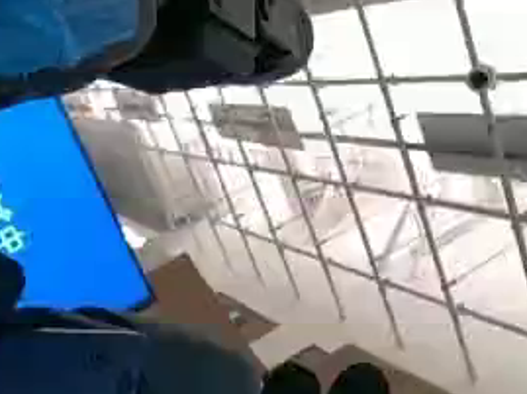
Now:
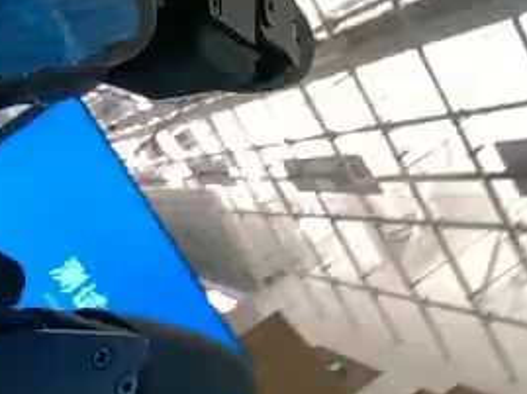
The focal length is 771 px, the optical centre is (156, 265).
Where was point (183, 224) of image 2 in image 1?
[102, 155]
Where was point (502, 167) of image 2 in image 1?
[420, 139]
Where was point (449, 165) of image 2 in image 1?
[371, 130]
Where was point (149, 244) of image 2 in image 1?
[65, 161]
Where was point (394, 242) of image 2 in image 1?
[308, 199]
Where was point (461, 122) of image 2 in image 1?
[389, 88]
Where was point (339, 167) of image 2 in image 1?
[265, 118]
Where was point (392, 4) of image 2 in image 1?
out of view
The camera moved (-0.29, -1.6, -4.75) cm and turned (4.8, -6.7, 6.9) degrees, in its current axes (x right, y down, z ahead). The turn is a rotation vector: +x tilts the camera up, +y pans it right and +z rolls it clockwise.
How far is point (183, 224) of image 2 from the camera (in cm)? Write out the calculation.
In image 1: (102, 155)
Lens distortion: small
Corrected for the turn = (102, 155) rotated by (-4.8, 6.7, -6.9) degrees = (183, 222)
Parallax in y = 222 - 224 = -2 px, too small to triangulate
Depth ≈ 559.0 cm
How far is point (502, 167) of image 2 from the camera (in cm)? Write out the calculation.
In image 1: (420, 139)
Lens distortion: small
Corrected for the turn = (420, 139) rotated by (-4.8, 6.7, -6.9) degrees = (507, 163)
Parallax in x = 507 - 502 = 5 px, too small to triangulate
Depth ≈ 336.3 cm
